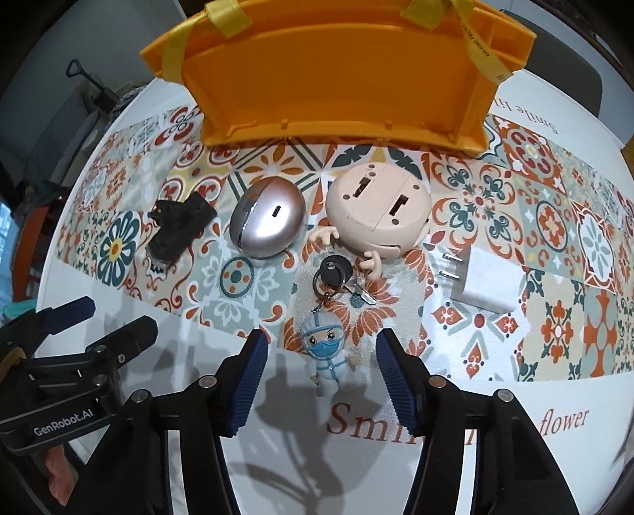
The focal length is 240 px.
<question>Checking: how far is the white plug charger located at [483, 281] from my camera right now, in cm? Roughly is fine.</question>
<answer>Approximately 13 cm.</answer>
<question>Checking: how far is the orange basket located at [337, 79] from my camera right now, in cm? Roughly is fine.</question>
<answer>Approximately 14 cm.</answer>
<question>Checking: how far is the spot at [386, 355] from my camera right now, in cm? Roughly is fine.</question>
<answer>Approximately 10 cm.</answer>
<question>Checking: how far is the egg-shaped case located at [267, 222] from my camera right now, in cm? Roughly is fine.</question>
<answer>Approximately 16 cm.</answer>
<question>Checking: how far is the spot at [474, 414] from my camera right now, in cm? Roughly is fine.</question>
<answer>Approximately 6 cm.</answer>
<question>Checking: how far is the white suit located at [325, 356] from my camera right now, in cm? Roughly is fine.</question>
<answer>Approximately 13 cm.</answer>
